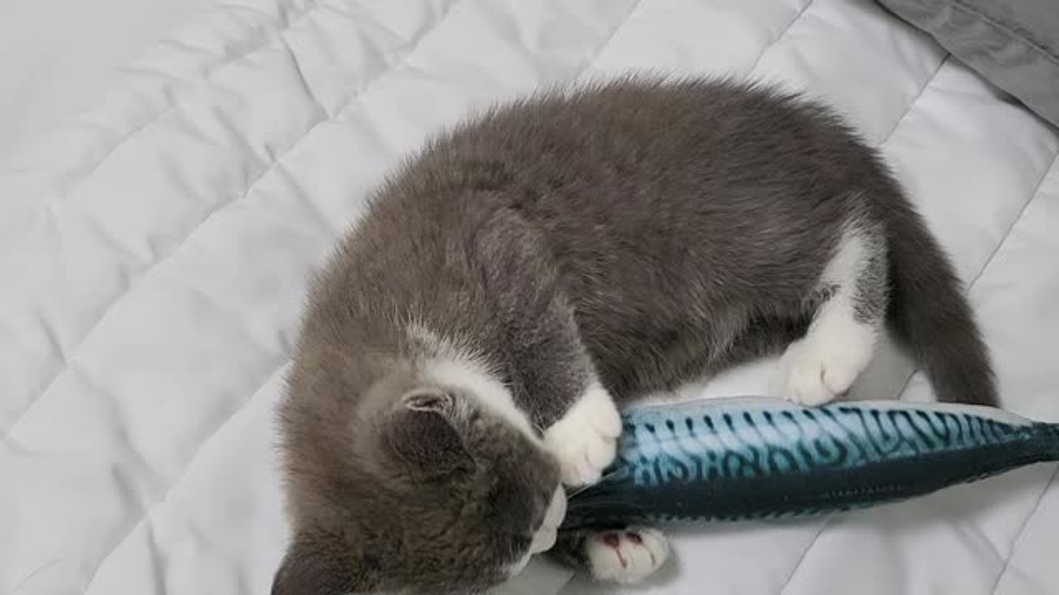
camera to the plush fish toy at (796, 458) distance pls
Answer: About 89.2 cm.
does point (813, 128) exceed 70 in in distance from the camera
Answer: No
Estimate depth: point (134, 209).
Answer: I'd estimate 102.5 cm.
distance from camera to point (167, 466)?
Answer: It's roughly 94.7 cm from the lens.
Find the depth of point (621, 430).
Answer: Roughly 90.9 cm from the viewpoint.
